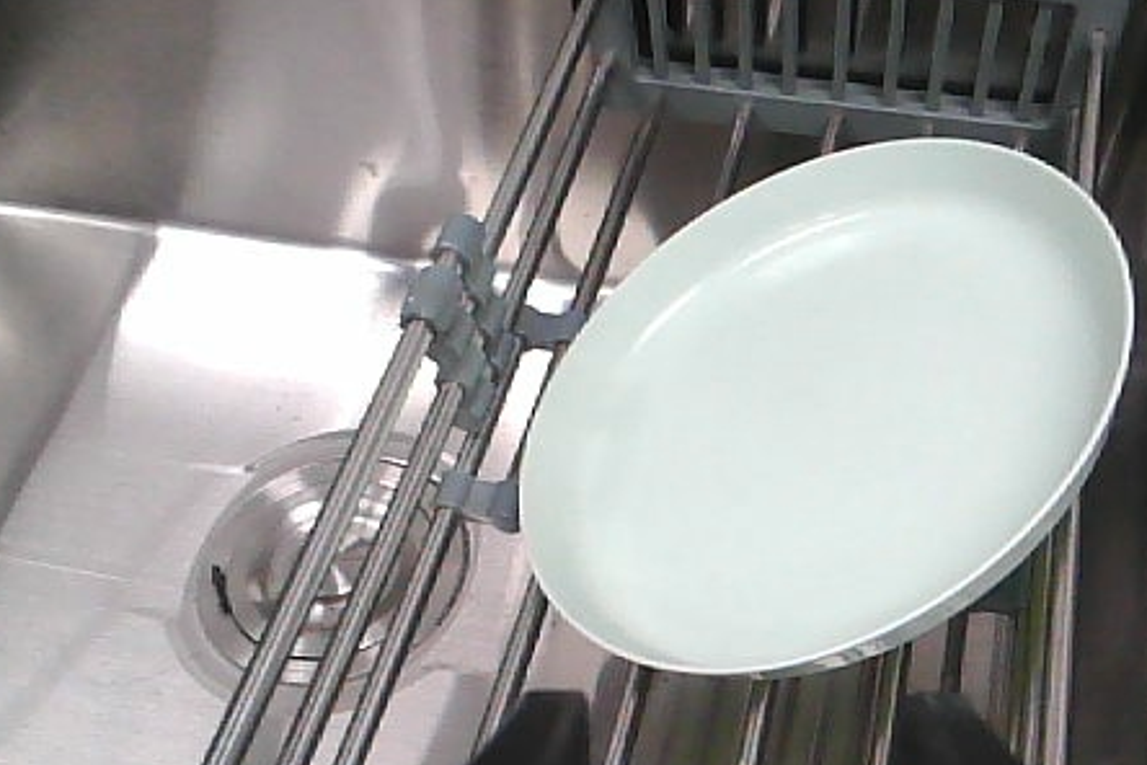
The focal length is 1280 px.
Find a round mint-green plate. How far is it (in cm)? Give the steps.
Location: (838, 404)
Opposite edges: (556, 605), (1106, 220)
Size in pixels = sqrt((1106 - 556)**2 + (605 - 220)**2) = 671 px
Actual size ~ 17.4 cm
Depth = focal length * actual size / size in pixels = 1280 * 17.4 / 671 = 33.2 cm
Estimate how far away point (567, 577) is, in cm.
35.2
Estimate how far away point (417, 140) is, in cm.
54.3
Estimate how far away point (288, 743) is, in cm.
31.0
